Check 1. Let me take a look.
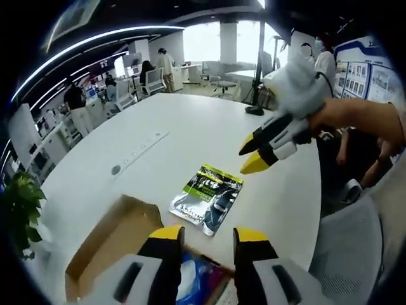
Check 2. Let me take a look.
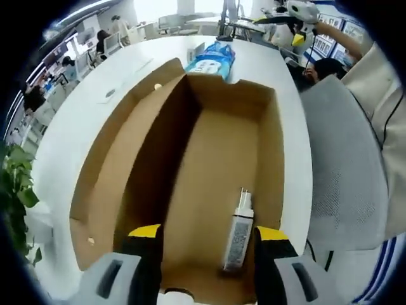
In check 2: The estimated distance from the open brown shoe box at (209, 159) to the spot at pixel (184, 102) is eleven centimetres.
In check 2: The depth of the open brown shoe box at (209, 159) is twenty-two centimetres.
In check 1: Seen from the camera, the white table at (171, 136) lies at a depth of forty-eight centimetres.
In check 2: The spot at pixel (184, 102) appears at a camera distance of twenty-one centimetres.
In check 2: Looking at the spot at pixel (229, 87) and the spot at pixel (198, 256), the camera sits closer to the spot at pixel (198, 256).
